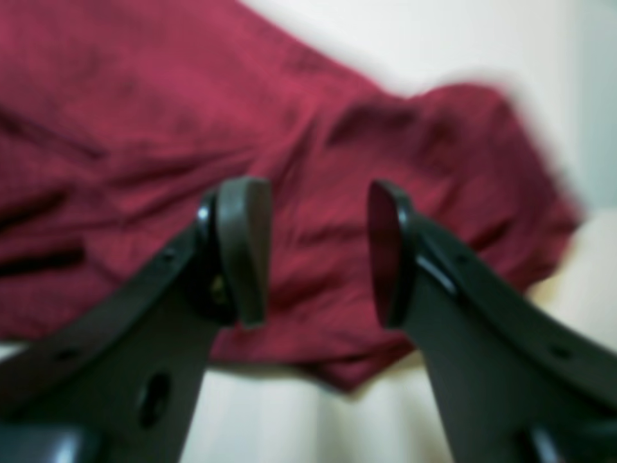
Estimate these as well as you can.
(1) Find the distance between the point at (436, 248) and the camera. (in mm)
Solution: Roughly 83 millimeters.
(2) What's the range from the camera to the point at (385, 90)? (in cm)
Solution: Its depth is about 26.2 centimeters.
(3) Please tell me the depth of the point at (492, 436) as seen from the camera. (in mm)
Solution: 62 millimeters, roughly.
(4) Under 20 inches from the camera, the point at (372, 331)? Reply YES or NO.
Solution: YES
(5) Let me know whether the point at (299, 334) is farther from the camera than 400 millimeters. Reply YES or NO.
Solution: NO
